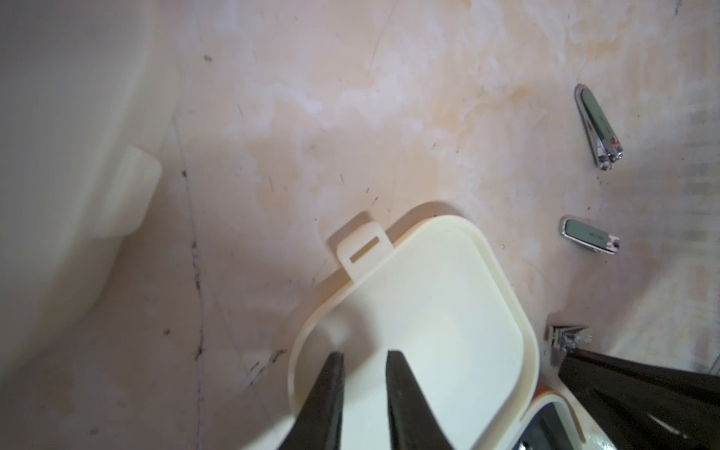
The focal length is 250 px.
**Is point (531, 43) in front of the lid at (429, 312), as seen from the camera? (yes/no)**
No.

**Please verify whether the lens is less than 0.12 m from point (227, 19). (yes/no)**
Yes.

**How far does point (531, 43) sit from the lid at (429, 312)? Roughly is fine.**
0.15 m.

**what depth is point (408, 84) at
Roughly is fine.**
0.11 m.

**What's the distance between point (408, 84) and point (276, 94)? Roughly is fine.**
0.06 m.

